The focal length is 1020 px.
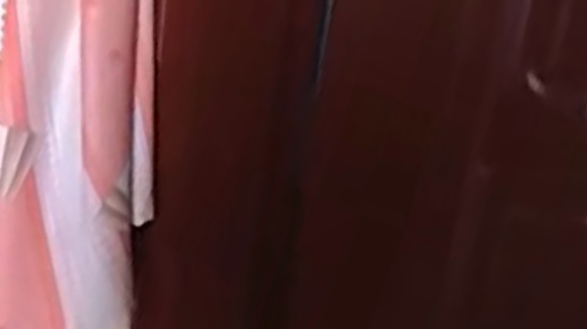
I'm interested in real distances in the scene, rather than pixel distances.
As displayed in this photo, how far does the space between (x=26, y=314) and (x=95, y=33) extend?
40.7 centimetres

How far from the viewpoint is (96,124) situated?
1200 mm

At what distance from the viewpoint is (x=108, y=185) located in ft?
3.990

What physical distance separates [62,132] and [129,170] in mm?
94

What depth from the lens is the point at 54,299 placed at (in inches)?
51.80

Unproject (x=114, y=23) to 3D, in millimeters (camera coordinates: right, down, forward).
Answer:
(-209, -165, 1175)

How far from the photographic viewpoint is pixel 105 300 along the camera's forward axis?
1292 millimetres

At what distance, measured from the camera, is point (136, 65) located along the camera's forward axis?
1.197 m

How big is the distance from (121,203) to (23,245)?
0.520 feet

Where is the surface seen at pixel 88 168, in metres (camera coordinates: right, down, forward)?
(-0.246, 0.005, 1.206)

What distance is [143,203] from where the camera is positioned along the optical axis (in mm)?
1291

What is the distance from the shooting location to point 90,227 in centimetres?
124.9

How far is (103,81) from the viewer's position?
1.195 m

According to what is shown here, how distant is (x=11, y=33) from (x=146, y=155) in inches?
8.71

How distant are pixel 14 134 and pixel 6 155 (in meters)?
0.030

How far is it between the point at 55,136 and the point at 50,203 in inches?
3.62

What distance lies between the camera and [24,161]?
49.27 inches

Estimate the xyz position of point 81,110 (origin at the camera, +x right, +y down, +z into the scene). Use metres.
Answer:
(-0.251, -0.064, 1.192)
